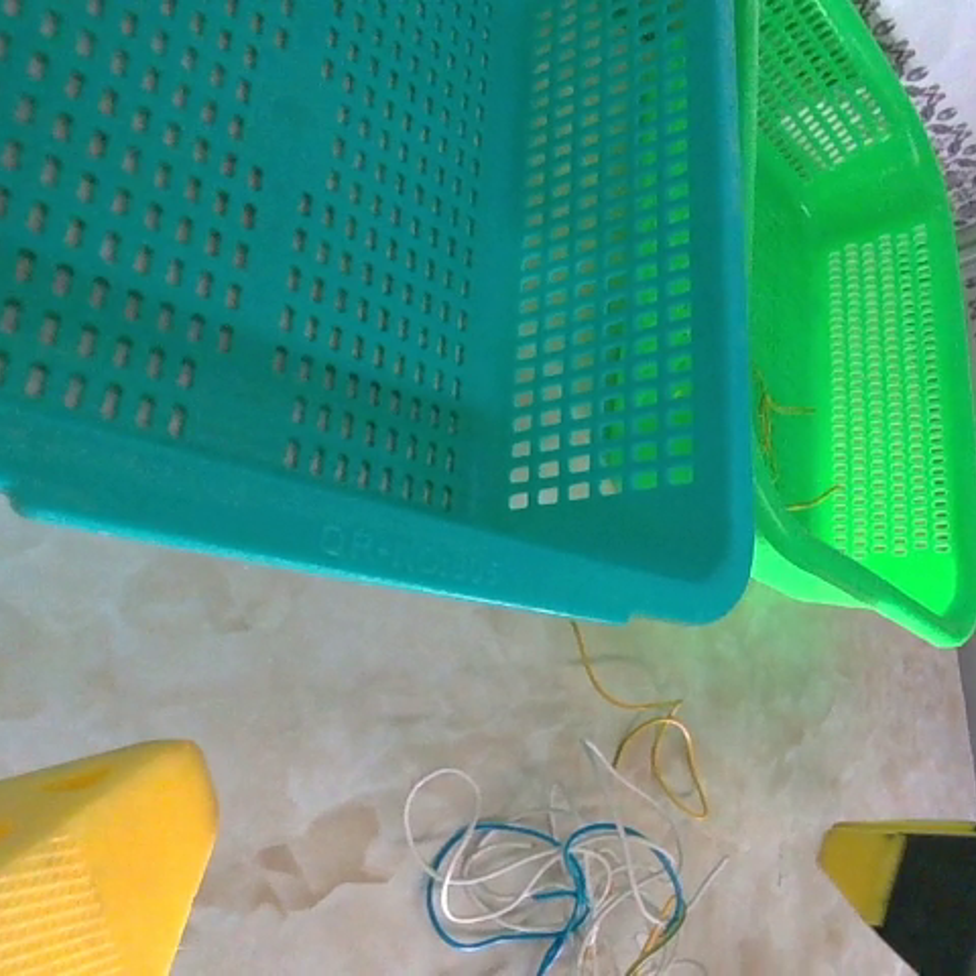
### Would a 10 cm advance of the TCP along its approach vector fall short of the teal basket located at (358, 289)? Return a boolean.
True

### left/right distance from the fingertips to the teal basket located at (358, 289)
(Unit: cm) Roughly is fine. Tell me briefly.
My estimate is 9 cm to the left.

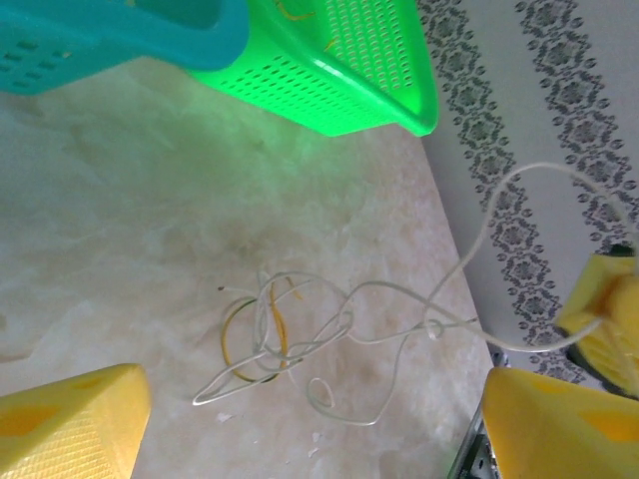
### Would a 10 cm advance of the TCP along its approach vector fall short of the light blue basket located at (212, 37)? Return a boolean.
False

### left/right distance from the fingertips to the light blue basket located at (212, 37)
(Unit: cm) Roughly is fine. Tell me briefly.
My estimate is 4 cm to the left.

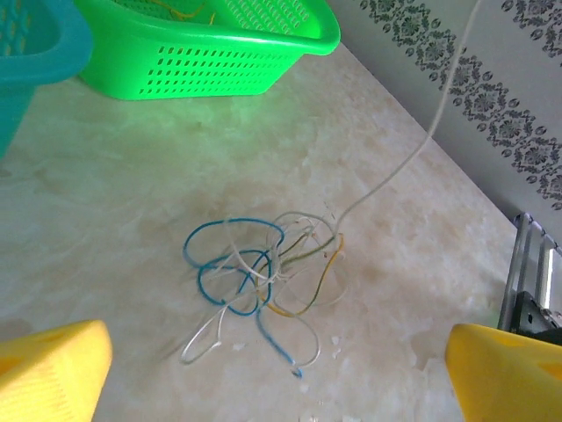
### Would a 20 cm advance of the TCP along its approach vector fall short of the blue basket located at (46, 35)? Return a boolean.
False

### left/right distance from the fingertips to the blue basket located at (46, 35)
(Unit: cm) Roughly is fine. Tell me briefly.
My estimate is 11 cm to the left.

